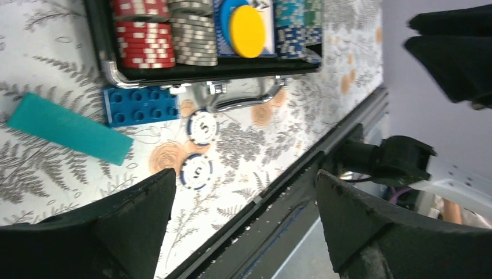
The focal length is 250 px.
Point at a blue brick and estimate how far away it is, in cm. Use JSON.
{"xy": [144, 106], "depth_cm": 21.4}
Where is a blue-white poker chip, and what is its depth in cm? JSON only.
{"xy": [197, 170], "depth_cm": 27.6}
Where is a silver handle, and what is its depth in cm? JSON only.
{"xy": [216, 86], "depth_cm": 24.0}
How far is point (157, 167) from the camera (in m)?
0.241
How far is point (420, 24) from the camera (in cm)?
23.5
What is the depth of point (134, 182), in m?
0.227
